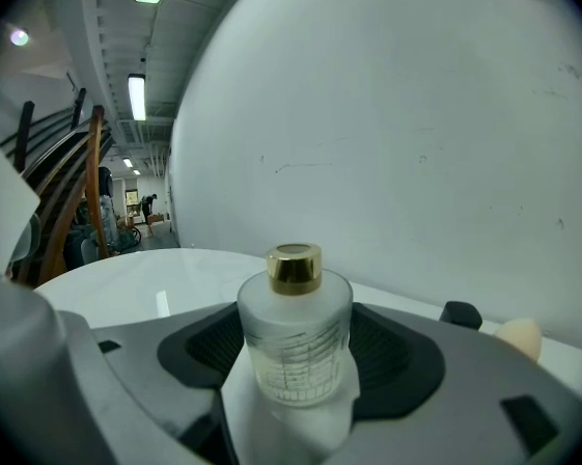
Point to a small container, then give the depth in inches. (296, 330), 2.6 inches
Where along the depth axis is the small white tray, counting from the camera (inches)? I can't tell, because I don't see any small white tray.
